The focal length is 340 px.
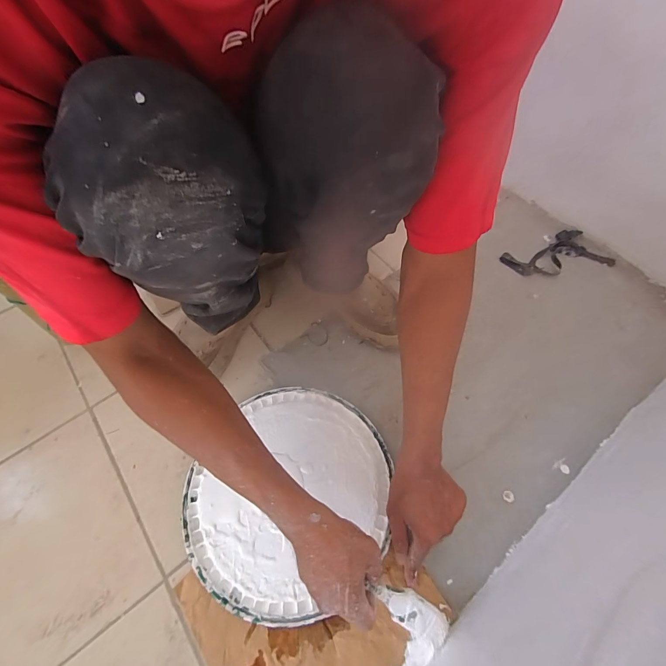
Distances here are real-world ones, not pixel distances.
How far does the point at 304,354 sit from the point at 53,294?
415mm

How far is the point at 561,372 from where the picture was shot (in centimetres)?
62.8

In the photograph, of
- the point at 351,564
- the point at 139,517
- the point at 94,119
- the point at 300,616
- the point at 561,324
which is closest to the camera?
the point at 94,119

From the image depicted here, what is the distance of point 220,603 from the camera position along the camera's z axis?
0.44m

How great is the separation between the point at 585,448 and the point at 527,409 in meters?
0.10

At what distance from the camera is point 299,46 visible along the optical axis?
0.18 m

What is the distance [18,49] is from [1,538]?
630mm

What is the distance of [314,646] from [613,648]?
1.086ft

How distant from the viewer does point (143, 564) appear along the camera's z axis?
47.1 centimetres

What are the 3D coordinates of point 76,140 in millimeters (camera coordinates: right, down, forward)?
(-127, -95, 169)

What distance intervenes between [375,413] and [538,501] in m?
0.27

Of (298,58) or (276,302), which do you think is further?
(276,302)

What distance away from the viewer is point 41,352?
63.0 cm

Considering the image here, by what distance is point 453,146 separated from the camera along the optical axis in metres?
0.26

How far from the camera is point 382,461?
1.675 ft

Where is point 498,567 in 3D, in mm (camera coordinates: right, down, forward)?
(222, 315, 460)

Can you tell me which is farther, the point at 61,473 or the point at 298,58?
the point at 61,473

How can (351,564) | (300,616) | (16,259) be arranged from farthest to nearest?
(300,616) → (351,564) → (16,259)

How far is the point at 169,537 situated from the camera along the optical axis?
490 millimetres

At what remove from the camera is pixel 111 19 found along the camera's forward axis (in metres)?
0.19

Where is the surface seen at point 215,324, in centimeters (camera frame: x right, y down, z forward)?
(-16.6, -1.2, 48.2)

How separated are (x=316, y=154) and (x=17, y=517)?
66.8cm

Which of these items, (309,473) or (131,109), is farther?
(309,473)
